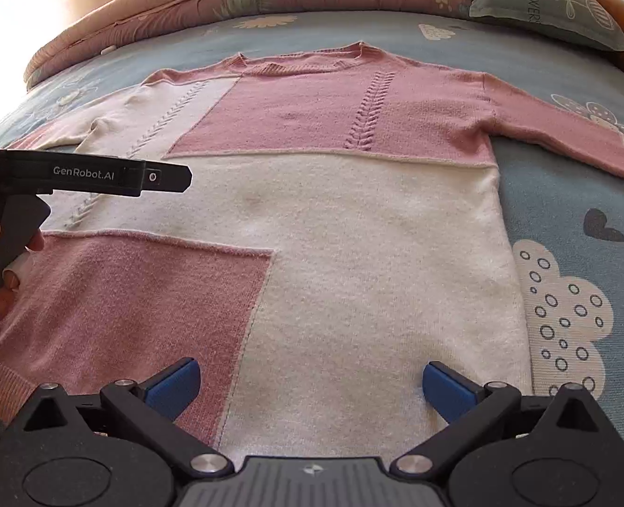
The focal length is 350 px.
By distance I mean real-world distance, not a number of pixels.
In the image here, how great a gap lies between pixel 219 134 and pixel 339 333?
234 mm

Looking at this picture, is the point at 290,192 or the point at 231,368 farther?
the point at 290,192

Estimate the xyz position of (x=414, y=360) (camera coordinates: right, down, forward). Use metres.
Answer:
(0.048, 0.050, 0.153)

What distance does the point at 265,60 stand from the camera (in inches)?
18.03

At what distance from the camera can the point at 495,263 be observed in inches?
7.09

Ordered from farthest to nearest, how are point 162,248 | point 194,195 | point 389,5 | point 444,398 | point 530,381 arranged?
point 389,5
point 194,195
point 162,248
point 530,381
point 444,398

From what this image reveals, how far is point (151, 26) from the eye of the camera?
0.839 metres

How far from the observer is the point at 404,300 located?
6.84 inches

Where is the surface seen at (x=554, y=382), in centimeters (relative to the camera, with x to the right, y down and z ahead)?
(12.6, 6.4, 13.9)

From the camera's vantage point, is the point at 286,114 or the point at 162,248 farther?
the point at 286,114

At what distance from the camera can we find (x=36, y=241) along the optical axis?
0.592 ft

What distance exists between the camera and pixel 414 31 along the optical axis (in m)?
0.548

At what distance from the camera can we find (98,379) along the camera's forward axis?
0.162m

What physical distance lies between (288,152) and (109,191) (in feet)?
0.502

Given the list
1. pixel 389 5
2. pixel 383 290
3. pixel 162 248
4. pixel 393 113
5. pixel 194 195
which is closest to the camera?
pixel 383 290

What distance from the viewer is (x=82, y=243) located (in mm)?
233

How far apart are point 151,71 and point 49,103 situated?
0.336 metres

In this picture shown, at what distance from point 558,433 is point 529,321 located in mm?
129

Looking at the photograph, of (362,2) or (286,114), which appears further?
(362,2)

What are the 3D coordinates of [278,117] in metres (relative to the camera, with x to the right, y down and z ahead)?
(-0.032, -0.131, 0.316)

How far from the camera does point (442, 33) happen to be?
21.25 inches

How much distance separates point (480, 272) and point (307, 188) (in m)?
0.126

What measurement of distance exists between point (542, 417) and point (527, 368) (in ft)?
0.299
